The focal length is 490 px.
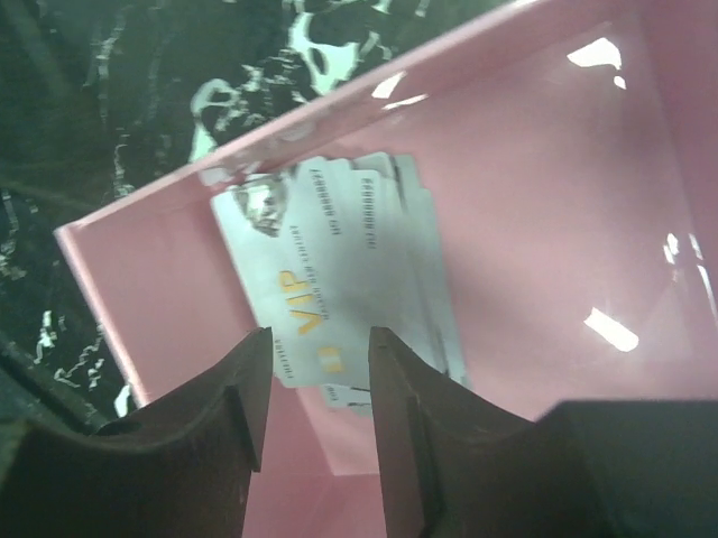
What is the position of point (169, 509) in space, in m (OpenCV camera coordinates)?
(-0.022, 0.028, 0.055)

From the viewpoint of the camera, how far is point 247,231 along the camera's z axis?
7.45 inches

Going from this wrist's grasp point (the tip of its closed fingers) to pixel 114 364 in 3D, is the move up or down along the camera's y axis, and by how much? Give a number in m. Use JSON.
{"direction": "down", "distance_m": 0.035}

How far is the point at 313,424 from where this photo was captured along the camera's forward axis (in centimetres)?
22.1

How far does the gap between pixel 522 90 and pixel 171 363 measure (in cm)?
14.2

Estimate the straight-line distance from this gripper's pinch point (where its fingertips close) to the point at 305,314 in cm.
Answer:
4.3

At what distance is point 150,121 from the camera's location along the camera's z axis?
209 mm

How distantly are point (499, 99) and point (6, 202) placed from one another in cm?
26.2

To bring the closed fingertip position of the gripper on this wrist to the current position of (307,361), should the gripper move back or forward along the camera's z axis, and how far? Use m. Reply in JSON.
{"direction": "forward", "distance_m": 0.051}

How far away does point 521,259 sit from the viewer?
0.171 m

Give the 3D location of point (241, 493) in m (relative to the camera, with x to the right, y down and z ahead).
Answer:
(-0.022, 0.043, 0.091)

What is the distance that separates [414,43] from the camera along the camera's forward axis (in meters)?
0.165

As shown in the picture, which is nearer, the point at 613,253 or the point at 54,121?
the point at 54,121

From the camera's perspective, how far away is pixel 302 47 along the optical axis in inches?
6.98

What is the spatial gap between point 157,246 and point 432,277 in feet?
0.319

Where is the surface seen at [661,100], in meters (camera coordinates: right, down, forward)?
(0.087, -0.049, 0.146)

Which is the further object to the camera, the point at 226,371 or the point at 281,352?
the point at 281,352

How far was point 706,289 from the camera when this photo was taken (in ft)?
0.509

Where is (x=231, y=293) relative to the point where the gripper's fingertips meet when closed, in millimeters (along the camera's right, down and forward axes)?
(-33, -10, 43)

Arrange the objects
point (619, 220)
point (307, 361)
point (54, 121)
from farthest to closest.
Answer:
point (307, 361), point (619, 220), point (54, 121)

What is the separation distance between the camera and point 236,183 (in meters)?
0.186

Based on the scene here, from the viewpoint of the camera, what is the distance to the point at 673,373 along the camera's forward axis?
164 mm

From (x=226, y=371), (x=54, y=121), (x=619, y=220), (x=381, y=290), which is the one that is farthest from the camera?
(x=381, y=290)

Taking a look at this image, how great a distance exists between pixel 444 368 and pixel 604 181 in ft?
0.273

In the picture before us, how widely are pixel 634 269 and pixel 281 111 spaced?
136 mm

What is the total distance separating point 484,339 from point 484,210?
4.8cm

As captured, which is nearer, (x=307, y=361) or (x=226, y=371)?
(x=226, y=371)
